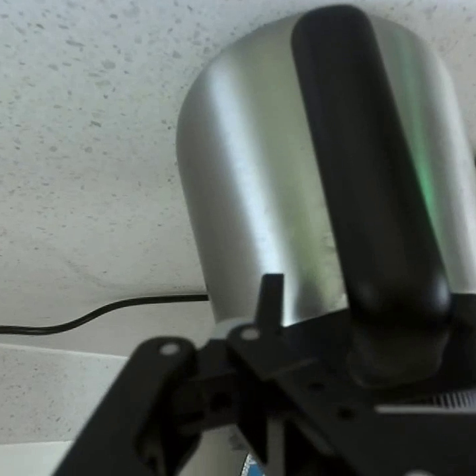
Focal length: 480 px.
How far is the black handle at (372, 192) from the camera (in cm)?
16.3
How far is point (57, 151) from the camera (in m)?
0.274
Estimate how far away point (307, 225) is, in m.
0.180
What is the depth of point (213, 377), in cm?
11.2
